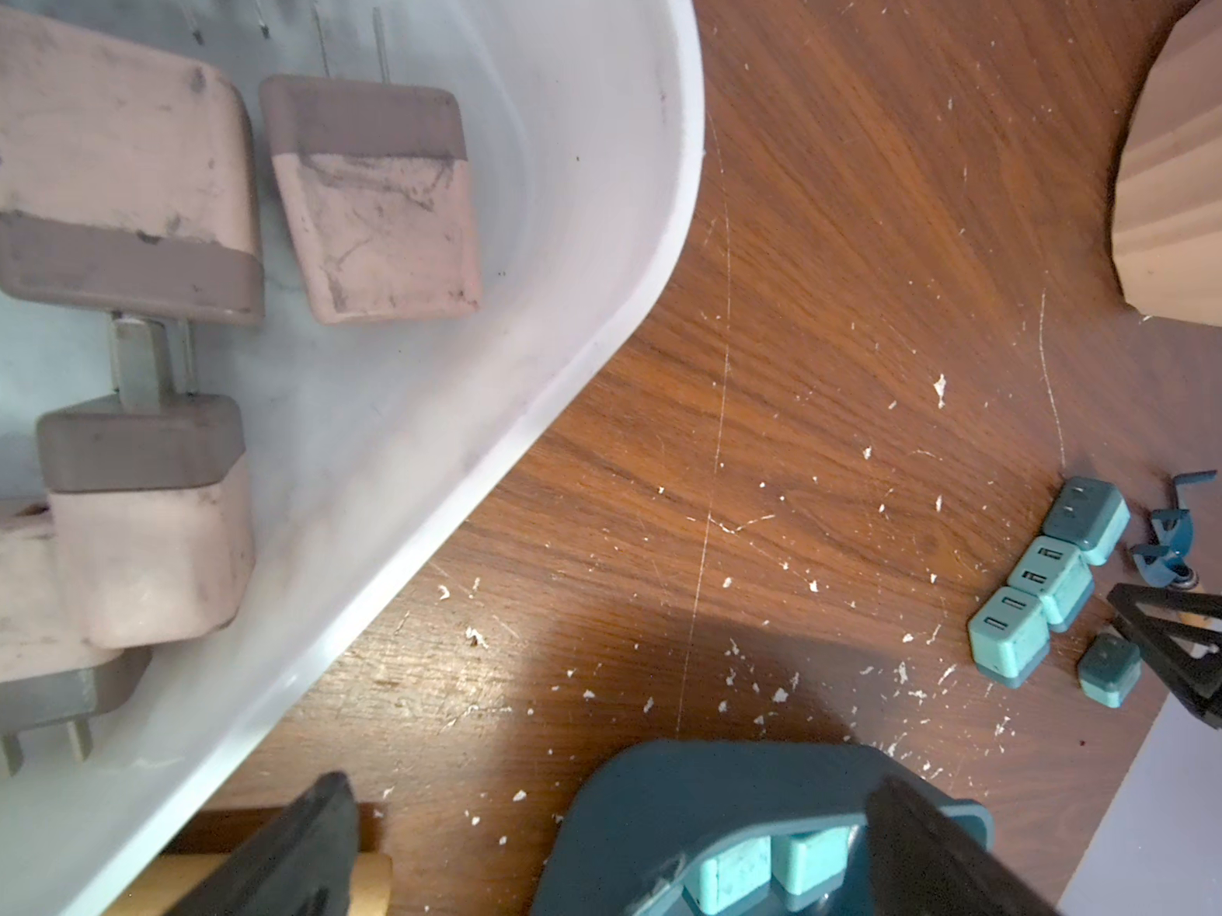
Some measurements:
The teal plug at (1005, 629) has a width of 5 centimeters.
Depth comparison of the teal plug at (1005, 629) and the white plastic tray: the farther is the teal plug.
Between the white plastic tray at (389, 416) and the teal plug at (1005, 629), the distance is 37 centimeters.
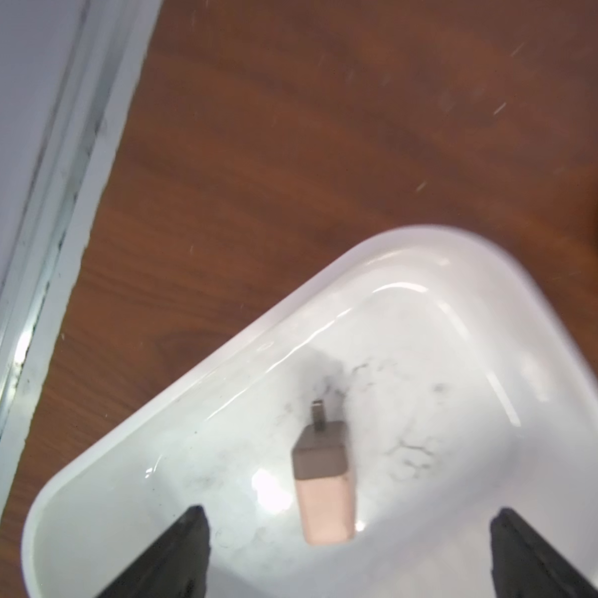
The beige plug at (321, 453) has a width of 3 centimeters.
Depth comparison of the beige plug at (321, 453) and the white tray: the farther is the white tray.
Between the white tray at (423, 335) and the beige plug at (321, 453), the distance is 8 centimeters.
